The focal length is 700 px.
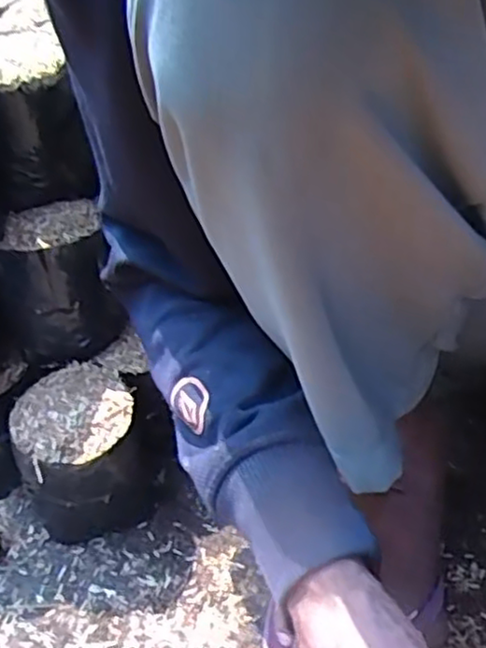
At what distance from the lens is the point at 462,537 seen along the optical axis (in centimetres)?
53.4

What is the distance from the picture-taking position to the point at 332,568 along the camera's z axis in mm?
301

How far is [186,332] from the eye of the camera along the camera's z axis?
38.7 cm

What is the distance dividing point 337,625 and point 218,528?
0.876 feet

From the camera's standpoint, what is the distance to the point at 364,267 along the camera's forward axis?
0.264 m

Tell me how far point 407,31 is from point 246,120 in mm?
49

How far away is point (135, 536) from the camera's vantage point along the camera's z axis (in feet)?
1.767

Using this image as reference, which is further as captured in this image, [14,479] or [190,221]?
[14,479]

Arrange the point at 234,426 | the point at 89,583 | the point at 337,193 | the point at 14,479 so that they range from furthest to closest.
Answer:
the point at 14,479
the point at 89,583
the point at 234,426
the point at 337,193

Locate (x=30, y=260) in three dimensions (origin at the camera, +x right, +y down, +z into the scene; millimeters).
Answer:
(-150, -45, 499)

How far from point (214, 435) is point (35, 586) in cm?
24.0

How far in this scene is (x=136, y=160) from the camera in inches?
12.26

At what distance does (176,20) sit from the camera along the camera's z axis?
19.8 cm

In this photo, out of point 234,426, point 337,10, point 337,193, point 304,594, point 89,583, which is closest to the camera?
point 337,10

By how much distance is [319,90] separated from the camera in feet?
0.638

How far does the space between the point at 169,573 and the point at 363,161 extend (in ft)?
1.288

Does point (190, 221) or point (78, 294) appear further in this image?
point (78, 294)

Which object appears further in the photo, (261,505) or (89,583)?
(89,583)

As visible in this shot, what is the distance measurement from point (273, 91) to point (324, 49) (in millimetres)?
17

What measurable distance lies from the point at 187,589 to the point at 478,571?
21.7cm

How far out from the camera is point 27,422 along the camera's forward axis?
491 millimetres

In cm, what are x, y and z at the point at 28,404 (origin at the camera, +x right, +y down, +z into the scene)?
(-15.5, 5.9, 50.5)

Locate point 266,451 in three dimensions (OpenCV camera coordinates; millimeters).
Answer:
(12, 62, 340)
